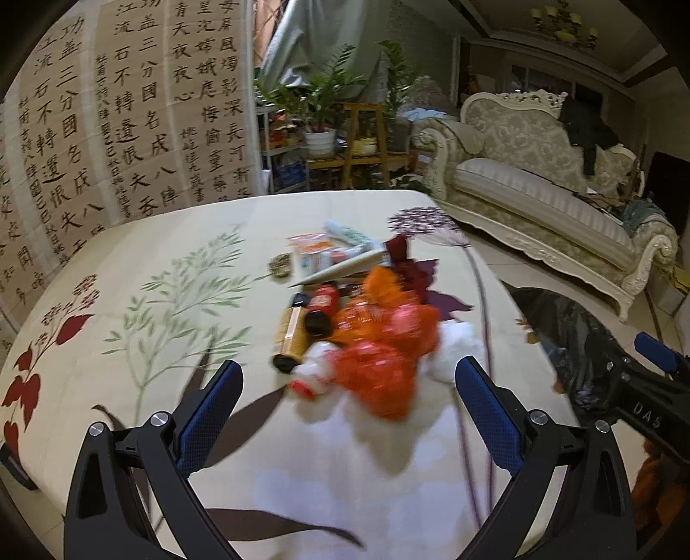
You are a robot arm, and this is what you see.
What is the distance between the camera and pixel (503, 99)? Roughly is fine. 144 centimeters
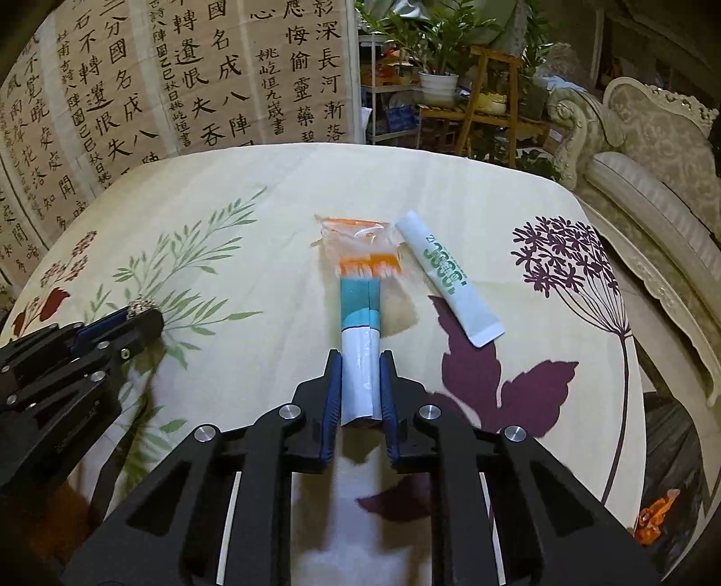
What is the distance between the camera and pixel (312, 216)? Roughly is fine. 21 centimeters
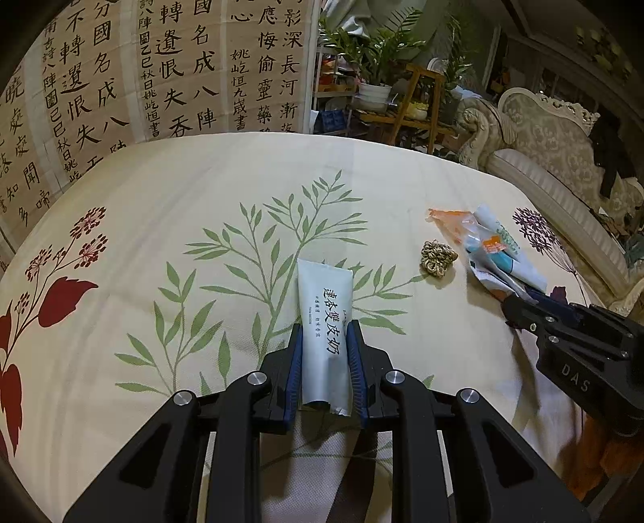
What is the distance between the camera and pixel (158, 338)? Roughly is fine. 12 centimeters
